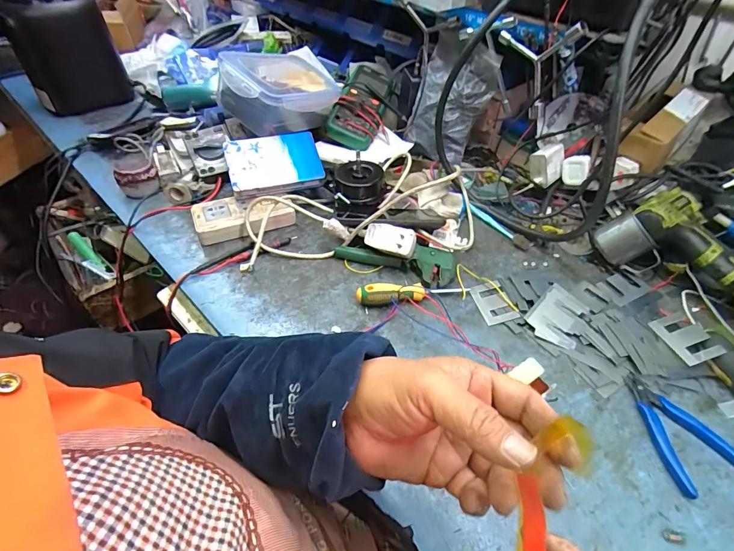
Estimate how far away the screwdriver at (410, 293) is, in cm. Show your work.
Opposite edges: (355, 292), (460, 292)
True span across the view ~ 14.1 cm
Span in the image = 460 - 355 = 105 px
Focal length ~ 390 px
Depth = focal length * true span / span in the image = 390 * 14.1 / 105 = 52.4 cm
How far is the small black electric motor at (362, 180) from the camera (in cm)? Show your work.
Opposite edges: (334, 182), (385, 182)
True span across the view ~ 8.4 cm
Span in the image = 385 - 334 = 51 px
Depth = focal length * true span / span in the image = 390 * 8.4 / 51 = 64.2 cm
